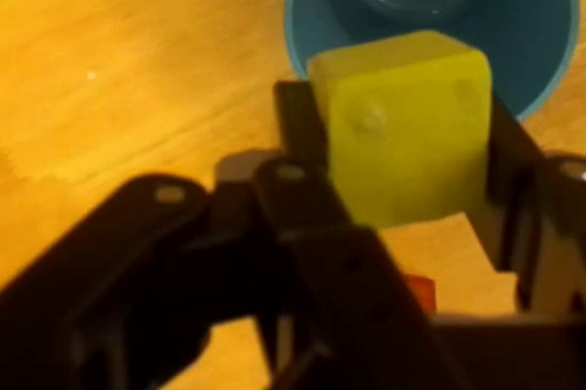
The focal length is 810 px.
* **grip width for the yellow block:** 3 cm.
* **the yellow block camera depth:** 14 cm.
